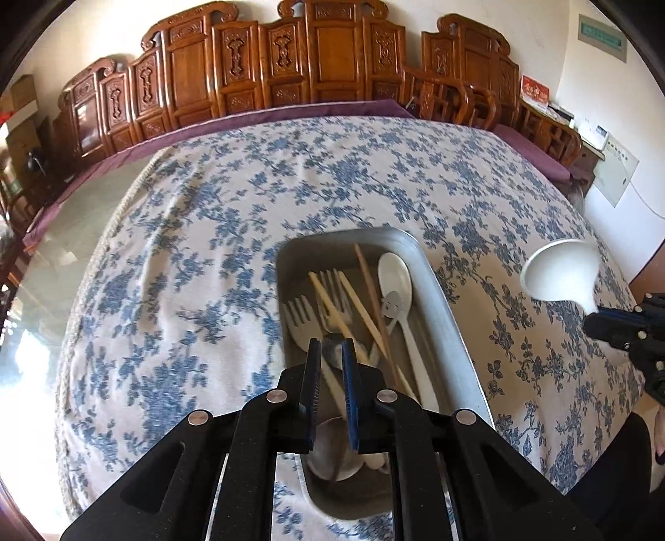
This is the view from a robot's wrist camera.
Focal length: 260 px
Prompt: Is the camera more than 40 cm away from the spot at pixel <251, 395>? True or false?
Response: false

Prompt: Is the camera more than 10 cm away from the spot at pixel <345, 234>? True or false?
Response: true

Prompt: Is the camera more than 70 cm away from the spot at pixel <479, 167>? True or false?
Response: false

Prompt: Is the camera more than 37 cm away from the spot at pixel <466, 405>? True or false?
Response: false

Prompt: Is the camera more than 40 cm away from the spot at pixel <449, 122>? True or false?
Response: true

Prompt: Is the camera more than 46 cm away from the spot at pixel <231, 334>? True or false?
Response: false

